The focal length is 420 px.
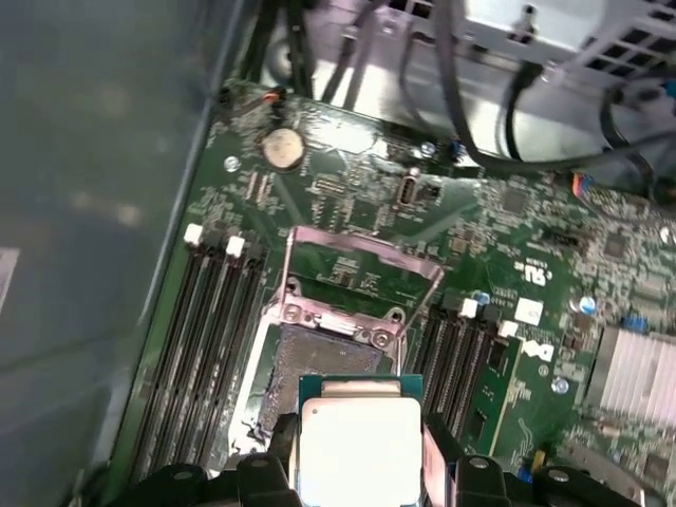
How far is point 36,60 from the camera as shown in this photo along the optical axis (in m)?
0.10

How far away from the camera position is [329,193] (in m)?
0.22

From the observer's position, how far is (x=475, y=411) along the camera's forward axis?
0.20 meters

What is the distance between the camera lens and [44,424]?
5.76 inches

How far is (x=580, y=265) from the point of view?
219mm

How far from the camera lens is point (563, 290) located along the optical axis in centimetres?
21.8

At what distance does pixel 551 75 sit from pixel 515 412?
0.610 ft

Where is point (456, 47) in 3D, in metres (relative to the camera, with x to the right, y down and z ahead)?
(0.068, -0.120, 0.235)

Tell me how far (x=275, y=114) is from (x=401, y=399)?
15.1cm

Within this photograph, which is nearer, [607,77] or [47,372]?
[47,372]

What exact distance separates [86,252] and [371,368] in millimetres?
138

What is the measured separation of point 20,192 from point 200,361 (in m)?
0.13

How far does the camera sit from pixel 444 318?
211 millimetres

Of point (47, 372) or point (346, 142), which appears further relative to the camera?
point (346, 142)

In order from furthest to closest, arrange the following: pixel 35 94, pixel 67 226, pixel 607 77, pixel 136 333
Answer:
pixel 607 77 → pixel 136 333 → pixel 67 226 → pixel 35 94

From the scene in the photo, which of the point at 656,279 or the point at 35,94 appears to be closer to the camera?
the point at 35,94

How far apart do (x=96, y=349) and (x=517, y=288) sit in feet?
0.65

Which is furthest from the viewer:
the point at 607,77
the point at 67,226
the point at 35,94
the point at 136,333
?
the point at 607,77

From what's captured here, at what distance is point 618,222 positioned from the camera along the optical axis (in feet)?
0.72

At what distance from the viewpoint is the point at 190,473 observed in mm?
102

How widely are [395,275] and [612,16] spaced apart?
0.15 meters

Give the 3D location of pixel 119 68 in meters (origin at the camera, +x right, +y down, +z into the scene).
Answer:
(-0.067, -0.059, 0.128)

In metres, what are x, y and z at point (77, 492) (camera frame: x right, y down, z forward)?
(-0.119, 0.107, 0.190)
